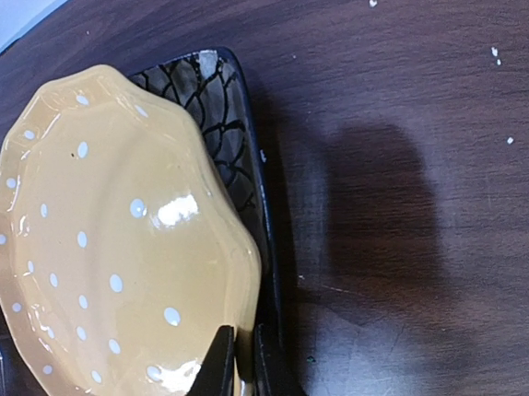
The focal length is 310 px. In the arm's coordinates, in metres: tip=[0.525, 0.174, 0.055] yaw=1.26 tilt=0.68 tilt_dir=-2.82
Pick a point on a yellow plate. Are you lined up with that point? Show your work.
Yellow plate: pixel (124, 255)
Spot straight below the gripper: (243, 340)
Gap right in the image ≈ -0.060 m
Gap up in the image ≈ 0.024 m
Image right, in the arm's axes = (cos(yaw), sin(yaw)) = (cos(1.26), sin(1.26)) = (0.306, 0.952)
Image up, in the arm's axes = (-sin(yaw), cos(yaw)) = (-0.952, 0.306)
Move = gap right × image right + gap up × image up = -0.060 × (0.306, 0.952) + 0.024 × (-0.952, 0.306) = (-0.041, -0.050) m
Target = tip + move = (0.525, 0.174) + (-0.041, -0.050) = (0.484, 0.124) m
Length of the move = √((-0.041)² + (-0.050)²) = 0.065 m
Lined up (within 0.02 m)? 0.065 ≥ 0.02, so no
